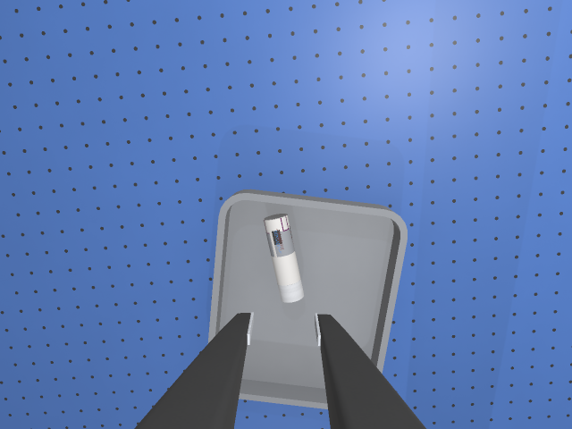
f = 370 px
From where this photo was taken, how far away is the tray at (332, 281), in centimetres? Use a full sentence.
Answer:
Along the camera's viewing axis, the tray at (332, 281) is 29.3 centimetres out.
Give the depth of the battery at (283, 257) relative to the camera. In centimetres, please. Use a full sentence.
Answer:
From the viewpoint of this photo, the battery at (283, 257) is 27.0 centimetres away.
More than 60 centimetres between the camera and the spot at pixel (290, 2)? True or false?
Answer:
false
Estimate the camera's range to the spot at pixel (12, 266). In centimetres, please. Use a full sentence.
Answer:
The spot at pixel (12, 266) is at a depth of 29.9 centimetres.
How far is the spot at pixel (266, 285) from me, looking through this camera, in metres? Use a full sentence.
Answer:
Along the camera's viewing axis, the spot at pixel (266, 285) is 0.294 metres out.
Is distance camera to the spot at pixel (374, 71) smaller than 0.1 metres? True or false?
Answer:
false
